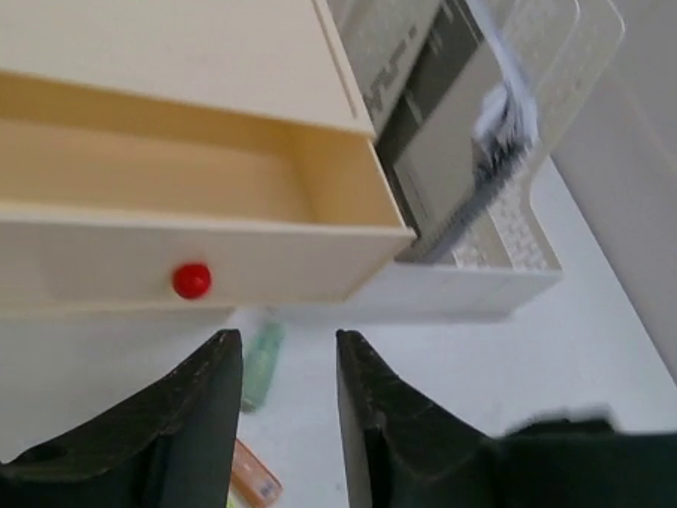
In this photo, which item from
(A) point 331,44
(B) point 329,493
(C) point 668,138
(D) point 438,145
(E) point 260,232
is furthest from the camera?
(C) point 668,138

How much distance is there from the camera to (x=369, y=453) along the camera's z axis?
0.072 m

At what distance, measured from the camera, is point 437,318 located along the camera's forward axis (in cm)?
64.3

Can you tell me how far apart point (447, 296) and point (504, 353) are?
0.112 m

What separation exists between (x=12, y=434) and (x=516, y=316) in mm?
550

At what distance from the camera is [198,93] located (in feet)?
0.952

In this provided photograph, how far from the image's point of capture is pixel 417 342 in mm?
609

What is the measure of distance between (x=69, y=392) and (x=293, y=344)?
196 millimetres

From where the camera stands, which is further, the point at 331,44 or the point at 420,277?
the point at 420,277

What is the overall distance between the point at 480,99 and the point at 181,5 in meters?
0.236

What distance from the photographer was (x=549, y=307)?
2.478ft

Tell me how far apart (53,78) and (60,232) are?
0.250 ft

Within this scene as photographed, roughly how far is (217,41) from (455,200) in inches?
9.53

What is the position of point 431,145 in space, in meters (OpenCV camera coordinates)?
(0.080, -0.093, 0.515)

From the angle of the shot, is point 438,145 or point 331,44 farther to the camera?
point 438,145

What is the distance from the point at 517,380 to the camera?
653 mm

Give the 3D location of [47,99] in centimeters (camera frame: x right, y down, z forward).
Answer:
(-15.5, -8.2, 30.5)

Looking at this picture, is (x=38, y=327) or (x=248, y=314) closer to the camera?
(x=38, y=327)

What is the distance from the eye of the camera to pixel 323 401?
513mm

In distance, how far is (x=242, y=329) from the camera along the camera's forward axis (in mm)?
513

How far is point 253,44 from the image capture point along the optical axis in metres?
0.335

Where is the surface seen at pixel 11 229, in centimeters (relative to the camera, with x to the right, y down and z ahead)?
(-12.2, -0.9, 21.1)

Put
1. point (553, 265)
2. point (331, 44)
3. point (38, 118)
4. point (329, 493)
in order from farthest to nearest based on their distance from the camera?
point (553, 265)
point (329, 493)
point (331, 44)
point (38, 118)
